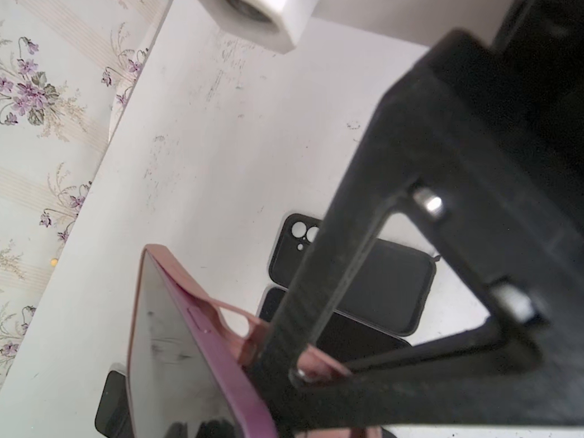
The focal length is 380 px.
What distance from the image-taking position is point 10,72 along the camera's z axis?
1.492 ft

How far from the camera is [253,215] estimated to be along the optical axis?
0.440m

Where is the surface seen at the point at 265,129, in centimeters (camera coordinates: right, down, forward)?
(-3.6, -10.3, 46.7)

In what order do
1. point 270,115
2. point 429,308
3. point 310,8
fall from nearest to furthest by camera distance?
point 310,8, point 429,308, point 270,115

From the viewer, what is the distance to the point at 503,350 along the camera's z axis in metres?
0.080

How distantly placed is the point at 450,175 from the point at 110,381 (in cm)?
48.1

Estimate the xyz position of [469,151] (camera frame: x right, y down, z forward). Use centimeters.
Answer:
(2.9, -1.1, 7.0)

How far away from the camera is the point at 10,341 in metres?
0.522

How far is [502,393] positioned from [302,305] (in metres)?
0.040

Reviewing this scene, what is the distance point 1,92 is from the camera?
450 mm

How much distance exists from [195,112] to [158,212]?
140 mm

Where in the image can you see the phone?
(165, 362)

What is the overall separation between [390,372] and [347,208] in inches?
1.38

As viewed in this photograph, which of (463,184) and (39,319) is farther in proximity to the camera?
(39,319)

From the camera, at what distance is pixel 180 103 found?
1.735 feet

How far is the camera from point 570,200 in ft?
0.217

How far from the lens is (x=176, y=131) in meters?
0.517

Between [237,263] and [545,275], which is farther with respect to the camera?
[237,263]
